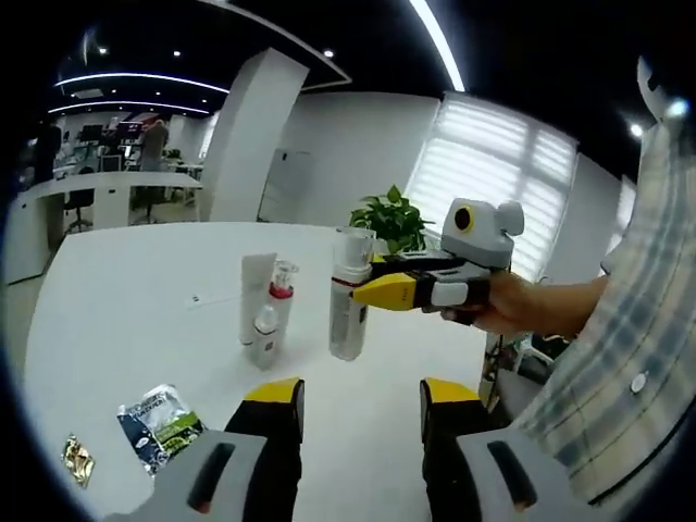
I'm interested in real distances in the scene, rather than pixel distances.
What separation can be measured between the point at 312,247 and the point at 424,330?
60.2cm

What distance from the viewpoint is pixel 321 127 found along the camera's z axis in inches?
109.27

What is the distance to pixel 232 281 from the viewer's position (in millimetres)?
529

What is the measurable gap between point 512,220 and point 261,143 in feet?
9.362

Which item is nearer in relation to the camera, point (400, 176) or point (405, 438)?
point (405, 438)

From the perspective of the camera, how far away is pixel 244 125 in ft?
6.323

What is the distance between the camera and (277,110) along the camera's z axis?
2093mm

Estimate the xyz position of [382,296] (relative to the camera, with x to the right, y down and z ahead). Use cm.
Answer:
(1.9, 1.6, 17.8)

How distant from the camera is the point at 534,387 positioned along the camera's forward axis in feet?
3.158

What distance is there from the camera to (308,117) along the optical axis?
2.861 meters

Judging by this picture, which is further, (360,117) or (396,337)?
(360,117)

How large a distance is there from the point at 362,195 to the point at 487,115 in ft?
5.888

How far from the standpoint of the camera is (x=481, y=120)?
5.886ft

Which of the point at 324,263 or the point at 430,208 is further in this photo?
the point at 430,208

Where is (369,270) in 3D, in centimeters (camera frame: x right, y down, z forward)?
(0.9, -0.4, 18.9)

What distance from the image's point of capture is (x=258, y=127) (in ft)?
6.786

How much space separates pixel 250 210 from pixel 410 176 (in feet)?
6.577

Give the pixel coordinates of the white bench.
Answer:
(141, 283)
